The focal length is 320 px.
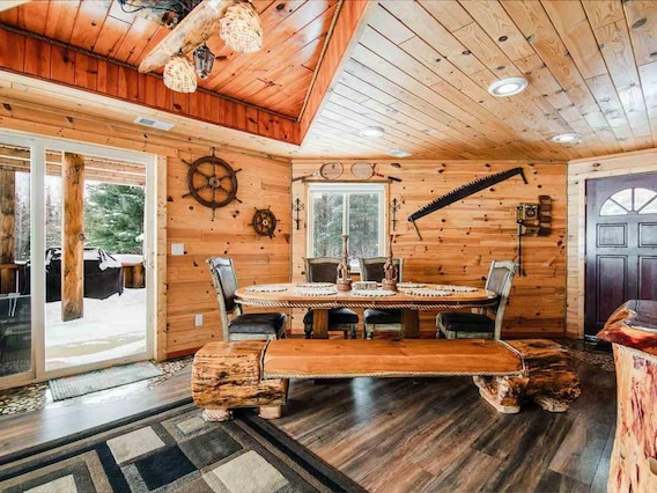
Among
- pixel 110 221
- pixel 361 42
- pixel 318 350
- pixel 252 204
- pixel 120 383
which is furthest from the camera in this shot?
pixel 252 204

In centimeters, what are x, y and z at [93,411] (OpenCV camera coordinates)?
(-160, 113, 225)

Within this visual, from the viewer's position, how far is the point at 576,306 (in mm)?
4010

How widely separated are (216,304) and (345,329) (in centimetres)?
159

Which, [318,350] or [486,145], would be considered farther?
[486,145]

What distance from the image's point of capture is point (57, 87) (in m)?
2.35

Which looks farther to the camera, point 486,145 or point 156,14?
point 486,145

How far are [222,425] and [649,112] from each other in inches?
160

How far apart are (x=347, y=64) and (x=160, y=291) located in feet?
8.89

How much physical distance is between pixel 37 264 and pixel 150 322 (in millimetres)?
1039

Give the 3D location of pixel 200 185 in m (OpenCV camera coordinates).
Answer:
(-1.38, -0.66, 3.53)

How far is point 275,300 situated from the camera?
2334mm

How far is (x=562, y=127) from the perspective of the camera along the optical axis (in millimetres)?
2973

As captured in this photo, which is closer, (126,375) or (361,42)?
(361,42)

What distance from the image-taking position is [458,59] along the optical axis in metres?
1.94

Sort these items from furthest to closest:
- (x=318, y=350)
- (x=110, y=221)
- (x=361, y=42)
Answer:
(x=110, y=221), (x=318, y=350), (x=361, y=42)

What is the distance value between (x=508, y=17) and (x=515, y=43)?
0.23 m

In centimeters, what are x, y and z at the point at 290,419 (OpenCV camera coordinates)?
(-24, 114, 212)

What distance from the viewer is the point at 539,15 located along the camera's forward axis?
1.56 meters

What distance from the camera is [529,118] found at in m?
2.80

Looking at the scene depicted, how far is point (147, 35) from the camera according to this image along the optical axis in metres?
2.24

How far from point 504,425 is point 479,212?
2791 mm

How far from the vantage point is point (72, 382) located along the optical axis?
2723 millimetres
